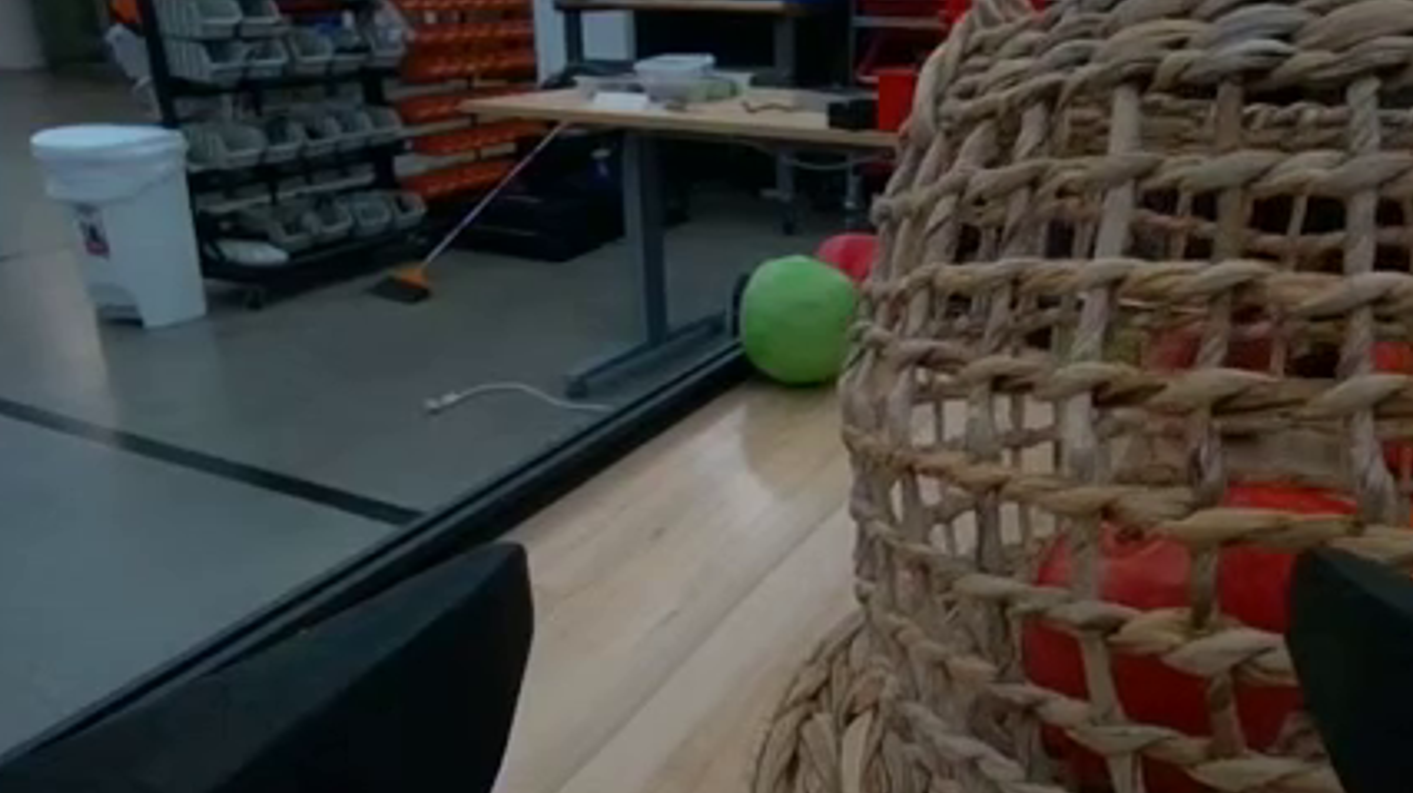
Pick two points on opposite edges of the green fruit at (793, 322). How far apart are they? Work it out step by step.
Real size ≈ 7.3 cm
Opposite edges: (774, 380), (814, 260)
Size in the image = √((814 − 774)² + (380 − 260)²) = 126 px
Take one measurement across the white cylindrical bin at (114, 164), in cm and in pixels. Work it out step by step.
Real size ≈ 51.3 cm
Opposite edges: (105, 128), (130, 315)
Size in the image = √((130 − 105)² + (315 − 128)²) = 189 px
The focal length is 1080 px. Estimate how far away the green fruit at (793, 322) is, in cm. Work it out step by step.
Distance = focal length × real size ÷ size in the image = 1080 × 7.3 ÷ 126 = 62.6 cm
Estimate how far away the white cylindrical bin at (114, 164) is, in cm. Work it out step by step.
Distance = focal length × real size ÷ size in the image = 1080 × 51.3 ÷ 189 = 293.1 cm
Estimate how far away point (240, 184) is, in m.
3.298
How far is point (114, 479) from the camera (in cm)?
224.9
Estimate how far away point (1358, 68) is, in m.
0.156
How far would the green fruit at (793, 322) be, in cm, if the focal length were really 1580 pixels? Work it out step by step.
Distance = focal length × real size ÷ size in the image = 1580 × 7.3 ÷ 126 = 91.5 cm
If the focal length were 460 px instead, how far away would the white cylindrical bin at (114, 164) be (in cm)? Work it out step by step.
Distance = focal length × real size ÷ size in the image = 460 × 51.3 ÷ 189 = 124.9 cm
